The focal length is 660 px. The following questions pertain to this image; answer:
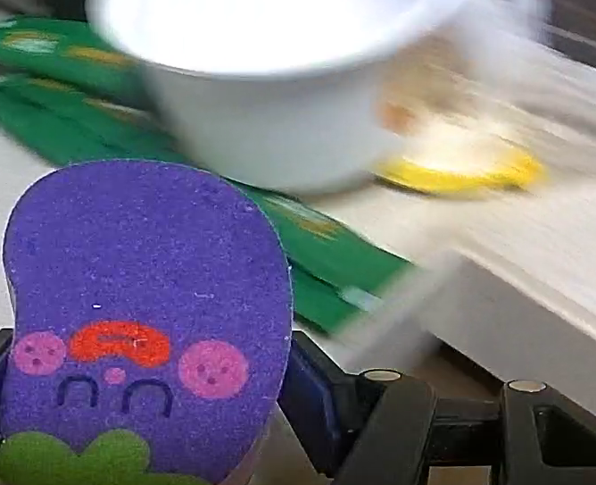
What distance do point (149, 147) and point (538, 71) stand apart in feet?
0.649

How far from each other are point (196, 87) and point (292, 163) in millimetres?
50

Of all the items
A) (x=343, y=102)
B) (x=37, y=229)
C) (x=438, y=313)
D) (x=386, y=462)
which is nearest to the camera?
(x=386, y=462)

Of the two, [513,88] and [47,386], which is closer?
[47,386]

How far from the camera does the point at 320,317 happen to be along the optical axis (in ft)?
0.756

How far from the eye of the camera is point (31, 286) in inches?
4.74

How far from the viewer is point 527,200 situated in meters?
0.293

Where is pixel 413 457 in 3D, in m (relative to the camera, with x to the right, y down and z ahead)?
(0.014, 0.025, 0.076)

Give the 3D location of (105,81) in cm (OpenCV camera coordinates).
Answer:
(-9.9, -8.4, 32.8)

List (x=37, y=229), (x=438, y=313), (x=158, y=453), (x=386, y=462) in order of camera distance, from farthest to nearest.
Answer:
(x=438, y=313) > (x=37, y=229) > (x=158, y=453) > (x=386, y=462)

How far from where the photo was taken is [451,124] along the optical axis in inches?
12.21

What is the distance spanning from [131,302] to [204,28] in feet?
0.669

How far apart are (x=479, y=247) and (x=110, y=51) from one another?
21.7 cm

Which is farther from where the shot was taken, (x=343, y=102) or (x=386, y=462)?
(x=343, y=102)

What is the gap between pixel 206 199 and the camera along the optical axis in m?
0.143

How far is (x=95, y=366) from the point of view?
0.357ft

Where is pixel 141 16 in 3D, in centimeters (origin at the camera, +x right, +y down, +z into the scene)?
(-6.4, -9.5, 26.2)

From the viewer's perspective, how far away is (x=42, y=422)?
0.330 ft

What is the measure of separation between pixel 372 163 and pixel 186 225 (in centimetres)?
14.0

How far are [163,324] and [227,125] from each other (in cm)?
13.3

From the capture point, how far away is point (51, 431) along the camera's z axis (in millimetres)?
101

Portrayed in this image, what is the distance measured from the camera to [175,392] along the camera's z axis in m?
0.109
